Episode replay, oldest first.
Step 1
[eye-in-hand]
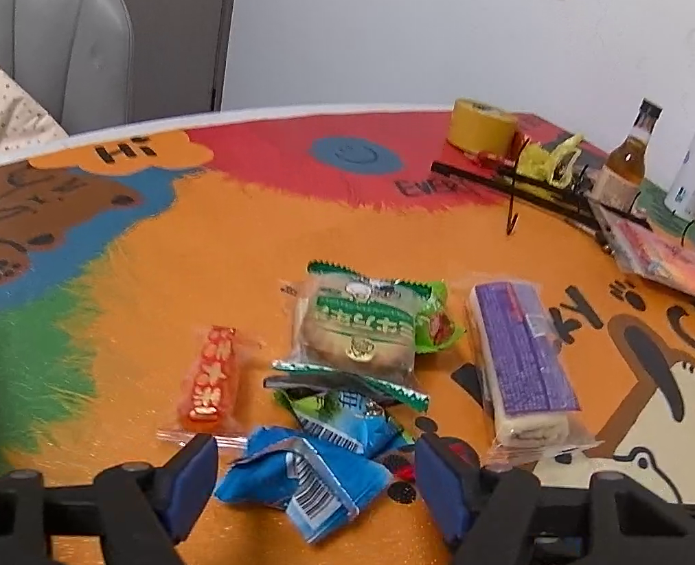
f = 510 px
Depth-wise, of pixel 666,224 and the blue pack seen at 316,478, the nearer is the blue pack seen at 316,478.
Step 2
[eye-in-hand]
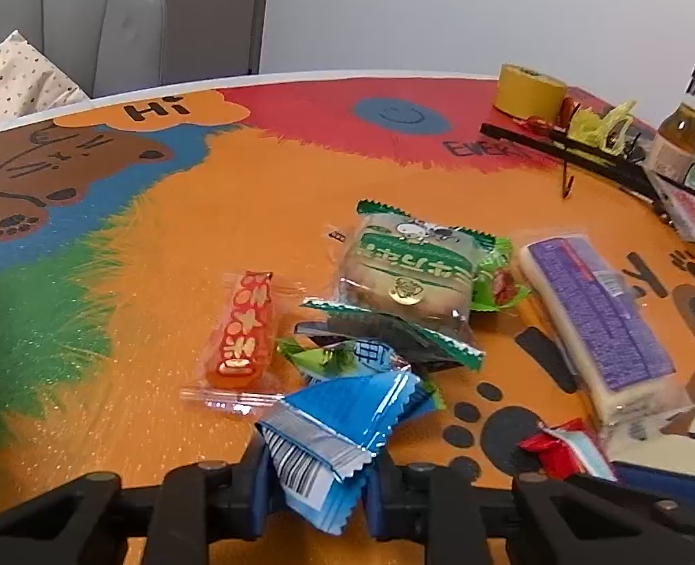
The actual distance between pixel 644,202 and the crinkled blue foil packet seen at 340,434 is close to 44.5 centimeters.
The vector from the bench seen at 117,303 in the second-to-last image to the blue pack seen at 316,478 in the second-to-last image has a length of 16.5 centimeters.
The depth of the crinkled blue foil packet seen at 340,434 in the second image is 13.6 centimeters.
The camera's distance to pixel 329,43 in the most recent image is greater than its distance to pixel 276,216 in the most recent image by 125.0 centimeters.
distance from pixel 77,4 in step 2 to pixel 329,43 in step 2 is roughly 93.3 centimeters
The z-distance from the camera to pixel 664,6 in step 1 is 67.0 centimeters.
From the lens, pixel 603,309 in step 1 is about 38.3 centimeters away.
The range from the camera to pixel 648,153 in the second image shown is 50.5 centimeters.
